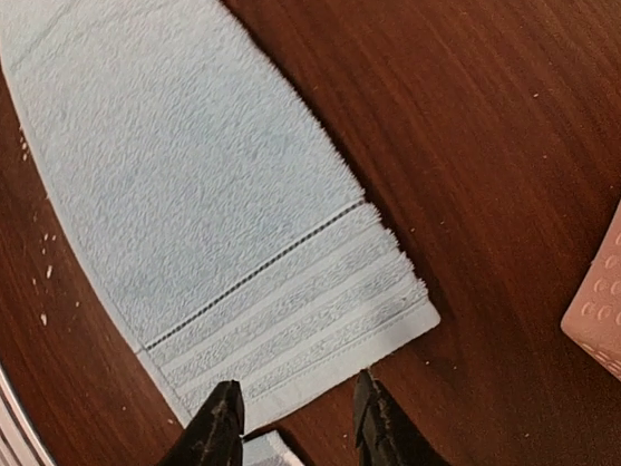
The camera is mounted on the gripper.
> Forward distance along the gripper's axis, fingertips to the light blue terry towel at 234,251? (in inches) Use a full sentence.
The forward offset of the light blue terry towel at 234,251 from the gripper's fingertips along the approach axis is 4.1 inches.
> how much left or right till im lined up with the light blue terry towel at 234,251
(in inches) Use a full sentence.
The arm's lateral step to align the jaws with the light blue terry towel at 234,251 is 1.3 inches left.
